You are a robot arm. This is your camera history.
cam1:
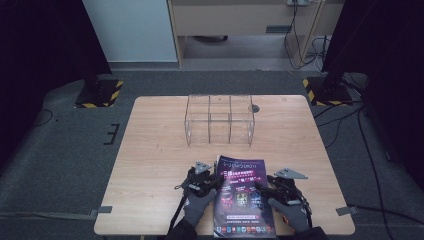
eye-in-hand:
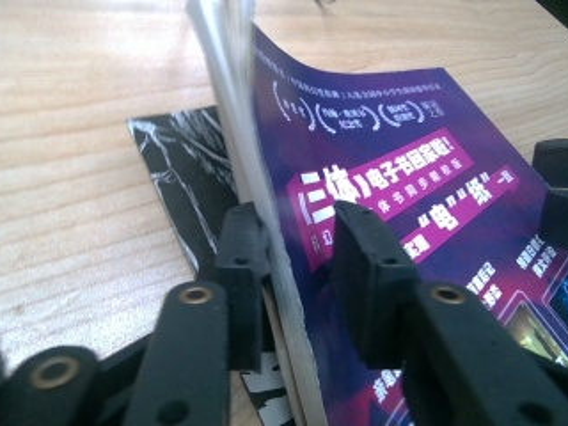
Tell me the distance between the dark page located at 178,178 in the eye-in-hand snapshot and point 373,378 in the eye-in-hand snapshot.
85 millimeters

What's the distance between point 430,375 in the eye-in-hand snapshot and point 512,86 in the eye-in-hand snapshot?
269 millimeters

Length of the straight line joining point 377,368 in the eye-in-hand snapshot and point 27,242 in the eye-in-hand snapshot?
95 millimeters

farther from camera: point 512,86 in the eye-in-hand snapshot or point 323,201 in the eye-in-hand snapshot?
Point 512,86 in the eye-in-hand snapshot

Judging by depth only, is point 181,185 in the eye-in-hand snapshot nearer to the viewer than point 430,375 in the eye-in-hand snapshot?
No

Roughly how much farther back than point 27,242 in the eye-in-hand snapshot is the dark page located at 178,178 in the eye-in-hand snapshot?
28 millimeters

